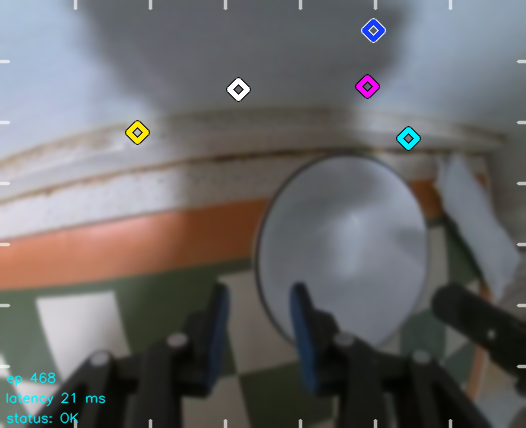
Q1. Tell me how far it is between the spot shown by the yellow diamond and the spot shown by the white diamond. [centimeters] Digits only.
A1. 7.6

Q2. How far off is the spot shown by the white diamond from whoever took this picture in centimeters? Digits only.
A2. 15.1

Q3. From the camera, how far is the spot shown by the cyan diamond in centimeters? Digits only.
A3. 21.8

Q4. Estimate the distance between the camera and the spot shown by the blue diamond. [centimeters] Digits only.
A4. 9.6

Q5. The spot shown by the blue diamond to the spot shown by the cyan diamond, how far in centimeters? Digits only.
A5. 15.2

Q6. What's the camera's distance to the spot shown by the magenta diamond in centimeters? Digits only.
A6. 15.6

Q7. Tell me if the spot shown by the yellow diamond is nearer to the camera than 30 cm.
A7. Yes.

